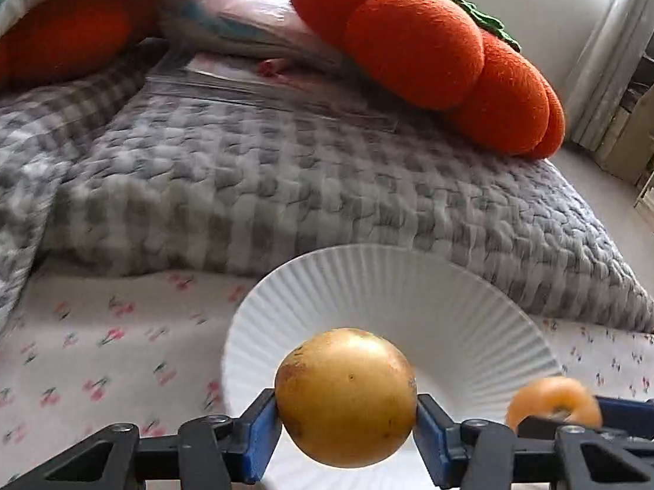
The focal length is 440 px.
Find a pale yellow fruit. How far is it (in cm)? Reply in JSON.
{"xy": [344, 390], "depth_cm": 12.8}
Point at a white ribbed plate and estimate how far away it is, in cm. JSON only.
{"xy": [471, 348], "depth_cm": 28.8}
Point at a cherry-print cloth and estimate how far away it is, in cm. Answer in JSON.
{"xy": [86, 355], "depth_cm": 23.3}
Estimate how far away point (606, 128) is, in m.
1.92
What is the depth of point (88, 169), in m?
0.27
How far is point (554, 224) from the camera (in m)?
0.37
